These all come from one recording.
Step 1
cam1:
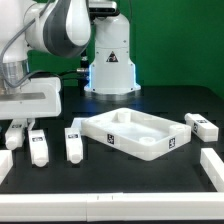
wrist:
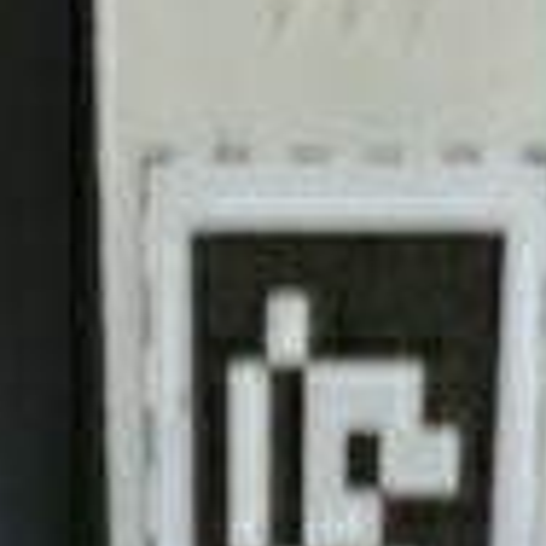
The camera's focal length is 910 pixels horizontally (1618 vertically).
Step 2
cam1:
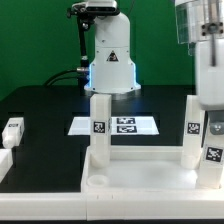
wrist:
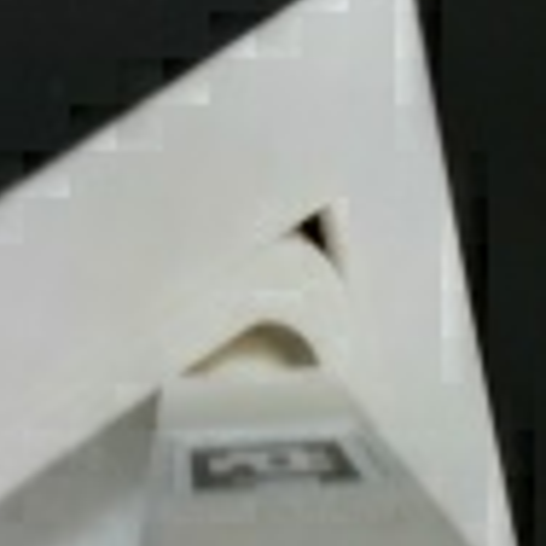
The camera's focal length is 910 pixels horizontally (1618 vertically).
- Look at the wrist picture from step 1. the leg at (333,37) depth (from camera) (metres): 0.059
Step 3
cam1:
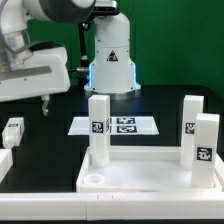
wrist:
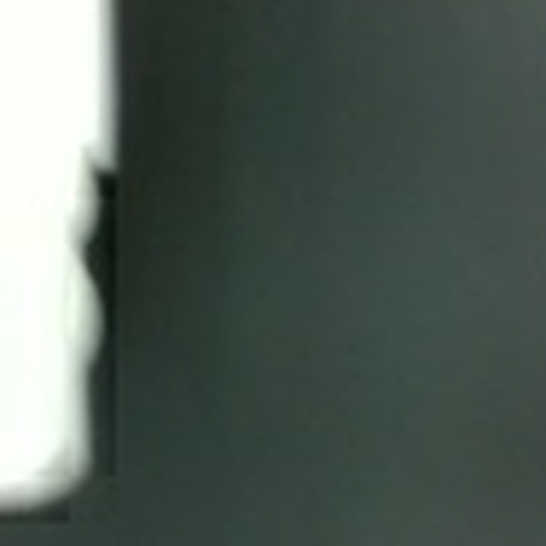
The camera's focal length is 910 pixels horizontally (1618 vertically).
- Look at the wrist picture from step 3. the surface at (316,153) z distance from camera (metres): 0.147
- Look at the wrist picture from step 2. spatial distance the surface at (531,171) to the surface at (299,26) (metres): 0.062
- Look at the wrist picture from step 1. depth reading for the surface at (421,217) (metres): 0.060
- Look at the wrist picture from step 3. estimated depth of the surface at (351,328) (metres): 0.151
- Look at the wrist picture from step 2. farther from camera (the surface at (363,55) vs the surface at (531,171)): surface at (531,171)
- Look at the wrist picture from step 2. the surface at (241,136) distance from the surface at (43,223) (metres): 0.036
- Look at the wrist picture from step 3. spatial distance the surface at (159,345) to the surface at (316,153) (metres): 0.031
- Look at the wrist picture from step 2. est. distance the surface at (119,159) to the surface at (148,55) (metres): 0.030
